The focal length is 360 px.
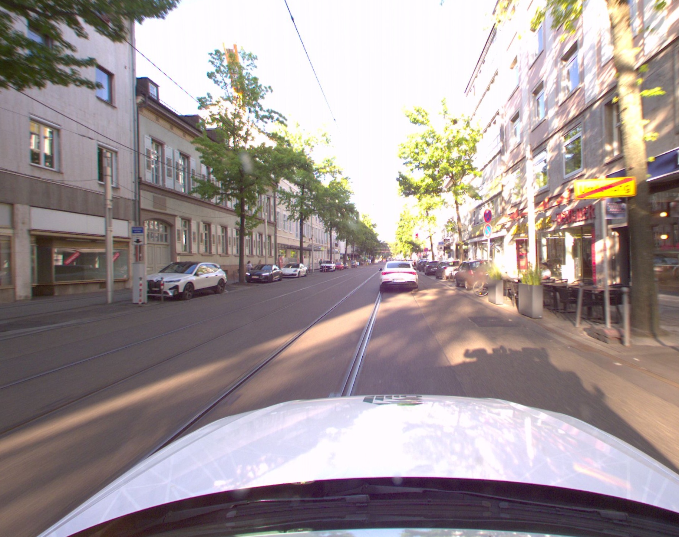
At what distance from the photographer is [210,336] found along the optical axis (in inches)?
309

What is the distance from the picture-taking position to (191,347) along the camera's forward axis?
692 cm

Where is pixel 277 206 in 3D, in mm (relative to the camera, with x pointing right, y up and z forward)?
(-7507, 7766, 46882)

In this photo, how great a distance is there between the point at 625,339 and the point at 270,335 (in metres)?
6.47

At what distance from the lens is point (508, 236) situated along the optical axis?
2471cm

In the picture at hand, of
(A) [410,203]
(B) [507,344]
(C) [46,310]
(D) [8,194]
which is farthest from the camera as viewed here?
(A) [410,203]

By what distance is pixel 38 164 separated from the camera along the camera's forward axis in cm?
1661

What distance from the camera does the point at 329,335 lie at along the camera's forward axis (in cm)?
733

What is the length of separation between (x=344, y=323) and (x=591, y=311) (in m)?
6.66

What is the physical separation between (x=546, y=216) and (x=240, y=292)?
1677 cm

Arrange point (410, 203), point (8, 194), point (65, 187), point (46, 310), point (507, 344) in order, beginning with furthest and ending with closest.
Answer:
point (410, 203) > point (65, 187) > point (8, 194) > point (46, 310) > point (507, 344)

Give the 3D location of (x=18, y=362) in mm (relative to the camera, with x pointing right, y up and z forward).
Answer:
(-4882, -1424, 6370)

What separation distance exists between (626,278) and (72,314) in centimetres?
1935

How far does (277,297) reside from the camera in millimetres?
15740

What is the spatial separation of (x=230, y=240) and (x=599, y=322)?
101ft

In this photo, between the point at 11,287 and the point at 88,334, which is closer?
the point at 88,334

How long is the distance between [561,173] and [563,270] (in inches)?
188

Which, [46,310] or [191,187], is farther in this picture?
[191,187]

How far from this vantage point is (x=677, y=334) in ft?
19.0

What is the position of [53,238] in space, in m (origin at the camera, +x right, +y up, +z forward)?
(-12.62, 1.37, 18.10)

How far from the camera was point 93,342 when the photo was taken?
772 centimetres

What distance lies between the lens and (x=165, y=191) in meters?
24.8

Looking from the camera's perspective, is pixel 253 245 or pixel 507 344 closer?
pixel 507 344
